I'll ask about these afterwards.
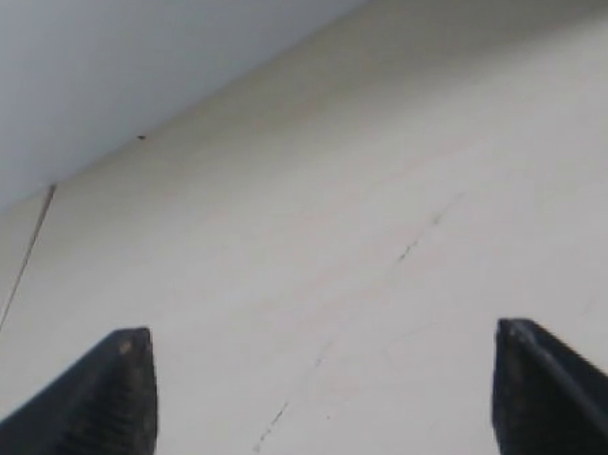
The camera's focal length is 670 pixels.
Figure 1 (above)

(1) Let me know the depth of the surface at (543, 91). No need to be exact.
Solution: 409 mm
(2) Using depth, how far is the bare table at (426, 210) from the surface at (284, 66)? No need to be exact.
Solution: 307 mm
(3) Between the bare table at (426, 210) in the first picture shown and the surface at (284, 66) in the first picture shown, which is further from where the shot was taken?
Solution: the surface at (284, 66) in the first picture shown
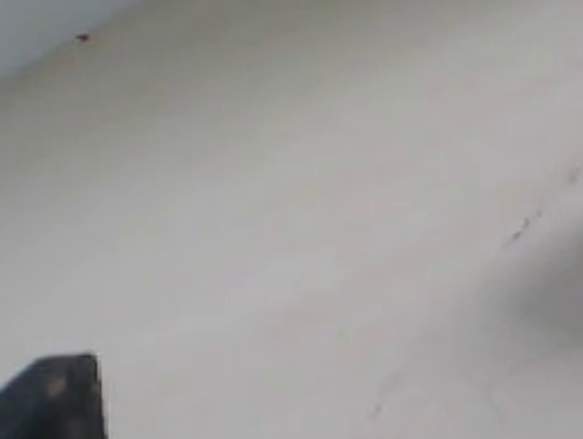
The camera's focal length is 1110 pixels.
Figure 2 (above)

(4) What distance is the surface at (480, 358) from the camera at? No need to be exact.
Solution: 345 mm
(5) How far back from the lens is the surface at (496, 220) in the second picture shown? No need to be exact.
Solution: 383 mm
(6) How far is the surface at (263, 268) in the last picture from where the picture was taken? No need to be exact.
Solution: 441 mm
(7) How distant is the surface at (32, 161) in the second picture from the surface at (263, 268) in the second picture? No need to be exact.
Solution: 235 mm
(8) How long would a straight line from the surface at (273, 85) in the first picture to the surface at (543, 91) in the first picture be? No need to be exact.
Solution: 286 mm
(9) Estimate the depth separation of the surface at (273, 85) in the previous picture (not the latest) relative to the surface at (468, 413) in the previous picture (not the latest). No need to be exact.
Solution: 338 mm
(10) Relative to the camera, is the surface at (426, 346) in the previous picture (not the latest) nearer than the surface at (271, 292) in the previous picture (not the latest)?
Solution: yep
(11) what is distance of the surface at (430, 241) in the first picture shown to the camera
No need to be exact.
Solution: 371 mm
